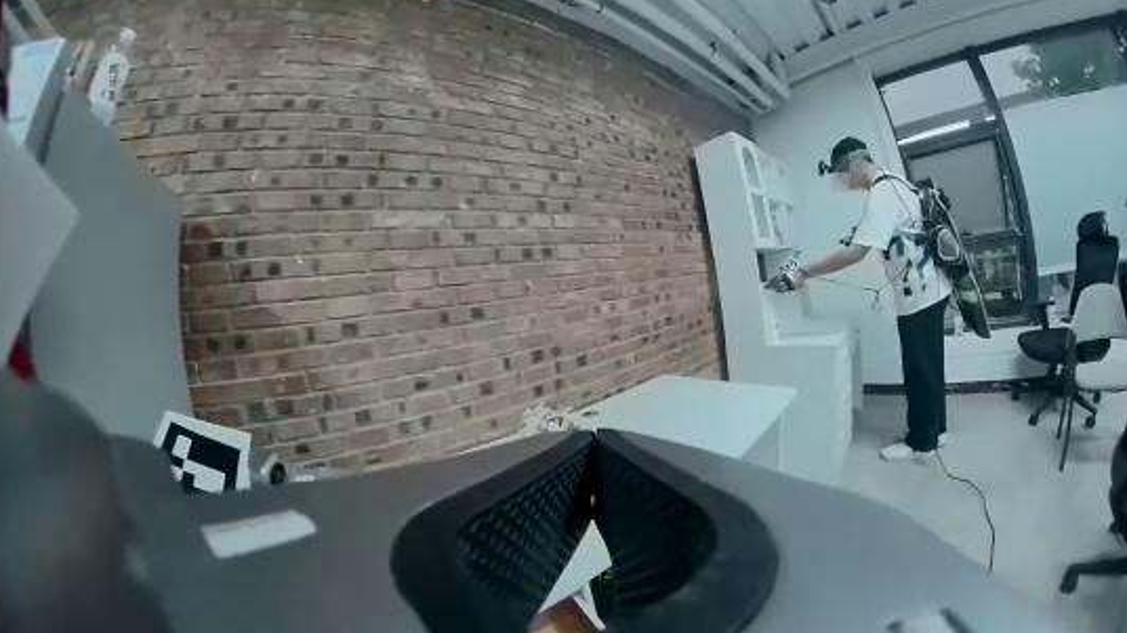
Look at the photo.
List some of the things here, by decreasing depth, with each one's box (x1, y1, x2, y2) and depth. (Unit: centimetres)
- white shelf cabinet: [696, 135, 860, 484], 152.0 cm
- white table: [578, 374, 797, 471], 80.5 cm

